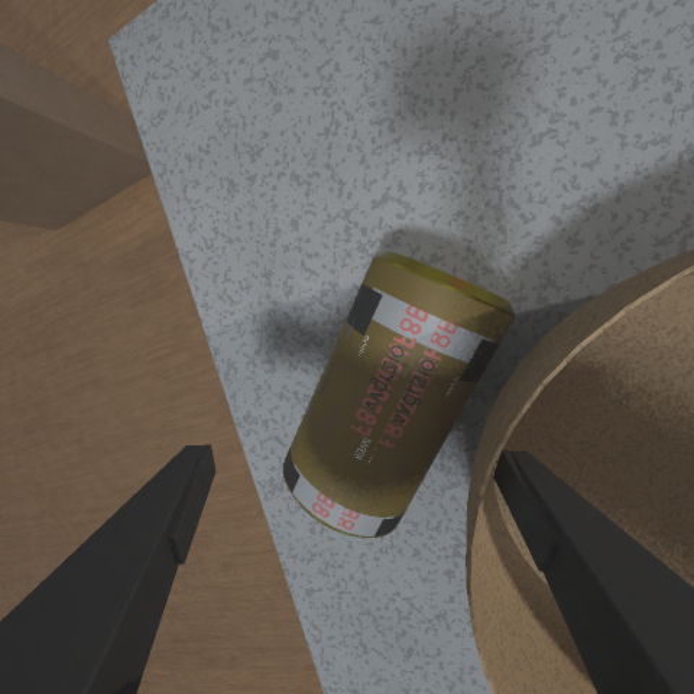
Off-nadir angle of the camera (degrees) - 17 degrees
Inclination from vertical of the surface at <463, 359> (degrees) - 50 degrees
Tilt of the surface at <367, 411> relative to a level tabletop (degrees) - 5 degrees
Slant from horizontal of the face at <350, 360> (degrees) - 36 degrees
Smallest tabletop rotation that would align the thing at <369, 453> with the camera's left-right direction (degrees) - 66 degrees
